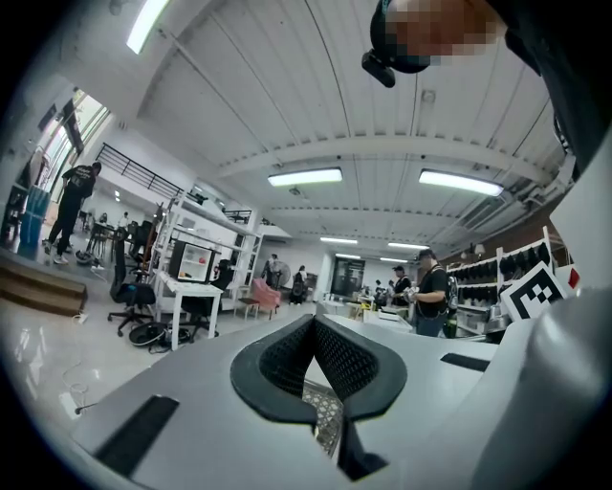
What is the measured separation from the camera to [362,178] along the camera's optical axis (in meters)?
2.181

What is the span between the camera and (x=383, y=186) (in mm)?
2235

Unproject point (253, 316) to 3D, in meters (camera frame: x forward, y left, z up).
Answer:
(2.813, 1.181, -1.559)

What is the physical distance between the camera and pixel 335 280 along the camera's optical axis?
5.668 meters

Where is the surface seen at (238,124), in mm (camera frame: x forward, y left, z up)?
(1487, 933, 1583)

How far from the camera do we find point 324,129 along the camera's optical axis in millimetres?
1466

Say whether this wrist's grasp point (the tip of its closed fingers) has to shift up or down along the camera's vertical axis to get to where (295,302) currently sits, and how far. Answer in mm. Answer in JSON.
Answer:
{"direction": "down", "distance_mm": 2040}

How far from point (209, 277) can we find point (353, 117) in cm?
256.1

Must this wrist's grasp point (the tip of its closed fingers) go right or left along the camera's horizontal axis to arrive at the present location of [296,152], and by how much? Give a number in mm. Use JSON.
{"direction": "left", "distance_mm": 169}

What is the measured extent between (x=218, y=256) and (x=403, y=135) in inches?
113.70

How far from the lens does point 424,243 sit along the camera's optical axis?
411.0 centimetres

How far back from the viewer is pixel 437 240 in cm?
366.9

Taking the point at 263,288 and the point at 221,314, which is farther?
the point at 263,288

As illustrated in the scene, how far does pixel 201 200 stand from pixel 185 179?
5.647ft

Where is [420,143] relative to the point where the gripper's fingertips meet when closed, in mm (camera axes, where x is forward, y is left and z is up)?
(1056, -1223, 1171)

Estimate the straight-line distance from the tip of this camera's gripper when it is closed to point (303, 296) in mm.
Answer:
5392

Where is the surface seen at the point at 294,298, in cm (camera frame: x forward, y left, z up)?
(491.9, 52.3, -192.0)

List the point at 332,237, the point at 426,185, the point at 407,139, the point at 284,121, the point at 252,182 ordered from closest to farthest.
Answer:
the point at 407,139 < the point at 284,121 < the point at 426,185 < the point at 252,182 < the point at 332,237

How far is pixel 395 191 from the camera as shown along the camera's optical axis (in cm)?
229.2

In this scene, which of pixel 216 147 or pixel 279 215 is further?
pixel 279 215

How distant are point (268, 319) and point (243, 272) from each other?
1232mm

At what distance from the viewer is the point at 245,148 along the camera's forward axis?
76.04 inches

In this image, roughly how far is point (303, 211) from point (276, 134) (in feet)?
7.286

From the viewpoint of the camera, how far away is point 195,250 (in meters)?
1.559

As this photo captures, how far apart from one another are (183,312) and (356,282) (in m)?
5.365

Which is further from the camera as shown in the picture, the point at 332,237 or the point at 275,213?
the point at 332,237

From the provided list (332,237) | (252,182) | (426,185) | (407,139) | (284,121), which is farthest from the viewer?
(332,237)
